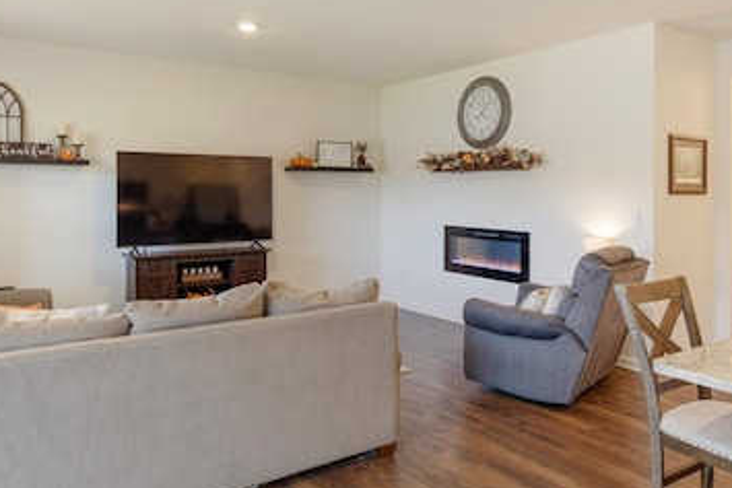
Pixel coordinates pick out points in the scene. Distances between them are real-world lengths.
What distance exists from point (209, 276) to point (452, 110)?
2.94 meters

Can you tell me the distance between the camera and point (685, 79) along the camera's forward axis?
4708mm

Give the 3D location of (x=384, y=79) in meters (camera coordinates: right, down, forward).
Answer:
(0.21, -1.87, 6.77)

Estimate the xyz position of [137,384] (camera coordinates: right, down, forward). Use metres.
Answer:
(-0.89, 0.53, 2.51)

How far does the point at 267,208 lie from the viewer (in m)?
6.26

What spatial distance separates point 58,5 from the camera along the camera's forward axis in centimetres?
412

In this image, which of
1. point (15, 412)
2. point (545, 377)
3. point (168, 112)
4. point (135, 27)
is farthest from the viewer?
point (168, 112)

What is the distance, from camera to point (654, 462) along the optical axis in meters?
2.26

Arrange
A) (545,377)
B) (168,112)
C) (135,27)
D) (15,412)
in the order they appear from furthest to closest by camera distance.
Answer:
(168,112), (135,27), (545,377), (15,412)

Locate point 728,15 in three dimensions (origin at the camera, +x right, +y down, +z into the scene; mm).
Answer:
(2573, -1626, 4160)

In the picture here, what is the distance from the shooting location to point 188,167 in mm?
5764

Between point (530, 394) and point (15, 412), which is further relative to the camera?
point (530, 394)

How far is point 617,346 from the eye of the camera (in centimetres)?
430

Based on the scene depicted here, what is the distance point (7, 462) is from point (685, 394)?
376cm

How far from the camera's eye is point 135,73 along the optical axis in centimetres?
570

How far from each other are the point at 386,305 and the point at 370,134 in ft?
14.4

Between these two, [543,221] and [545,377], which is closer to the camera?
[545,377]

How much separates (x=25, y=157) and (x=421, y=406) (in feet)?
12.4

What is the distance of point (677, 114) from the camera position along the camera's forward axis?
469 cm

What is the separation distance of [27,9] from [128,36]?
843 millimetres

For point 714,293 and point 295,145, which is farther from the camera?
point 295,145

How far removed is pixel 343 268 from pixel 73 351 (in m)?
4.82

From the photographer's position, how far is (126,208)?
547 cm
